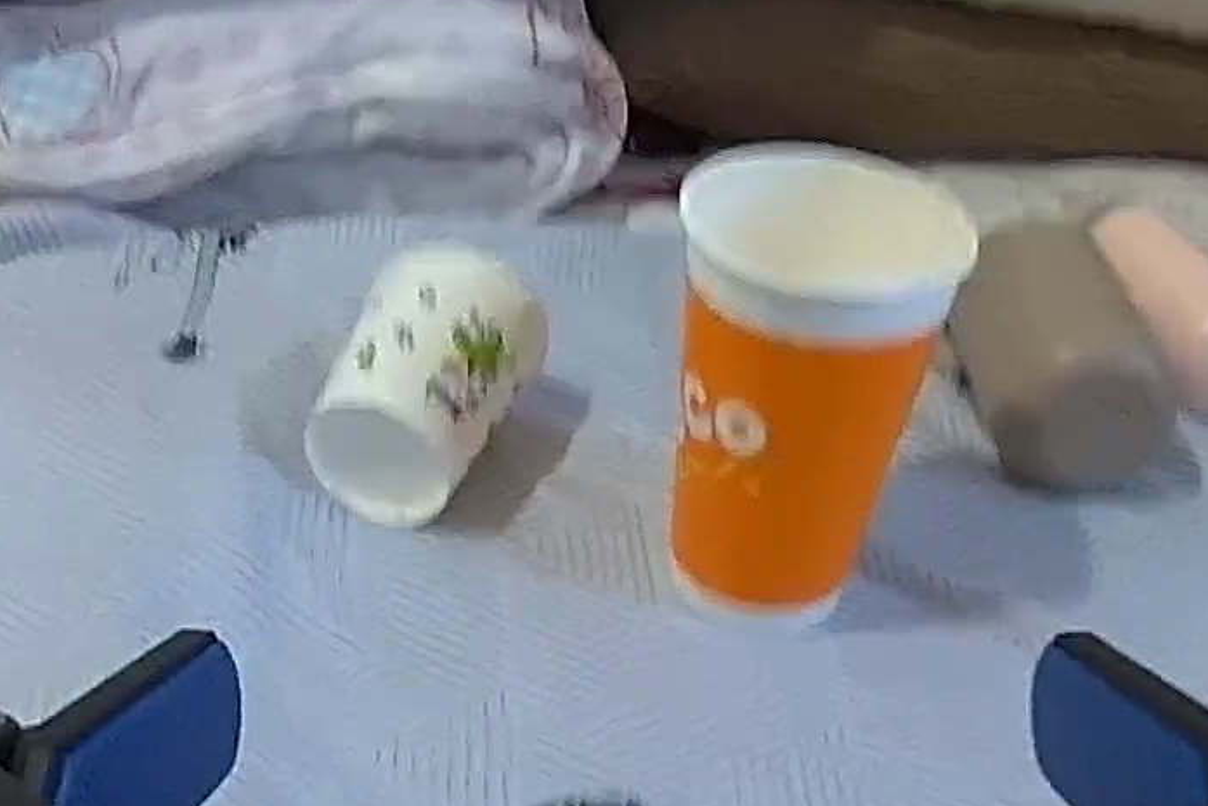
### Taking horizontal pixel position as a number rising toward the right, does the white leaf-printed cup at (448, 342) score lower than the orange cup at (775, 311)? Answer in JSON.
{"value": "yes"}

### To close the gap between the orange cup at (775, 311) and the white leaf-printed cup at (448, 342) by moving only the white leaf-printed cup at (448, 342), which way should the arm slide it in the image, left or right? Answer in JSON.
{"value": "right"}

